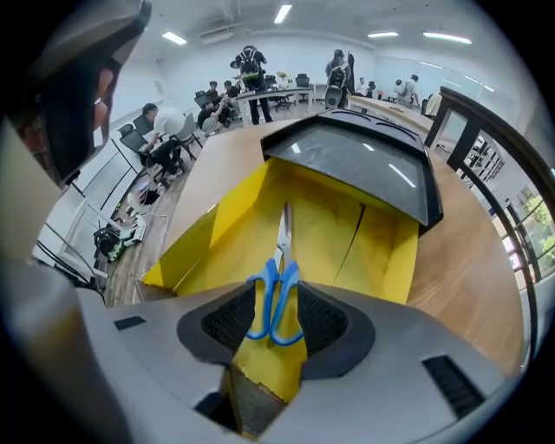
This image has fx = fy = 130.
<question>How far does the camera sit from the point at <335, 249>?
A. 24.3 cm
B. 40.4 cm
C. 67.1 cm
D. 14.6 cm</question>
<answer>D. 14.6 cm</answer>
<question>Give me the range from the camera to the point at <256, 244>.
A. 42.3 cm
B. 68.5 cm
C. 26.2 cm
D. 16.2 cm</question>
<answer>D. 16.2 cm</answer>
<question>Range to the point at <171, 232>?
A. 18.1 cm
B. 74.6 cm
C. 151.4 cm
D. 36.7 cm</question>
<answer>A. 18.1 cm</answer>
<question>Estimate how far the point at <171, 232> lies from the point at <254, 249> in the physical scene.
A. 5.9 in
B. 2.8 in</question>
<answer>A. 5.9 in</answer>
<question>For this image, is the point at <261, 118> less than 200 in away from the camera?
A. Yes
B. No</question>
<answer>A. Yes</answer>
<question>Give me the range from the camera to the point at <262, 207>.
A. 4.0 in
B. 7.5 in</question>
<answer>B. 7.5 in</answer>
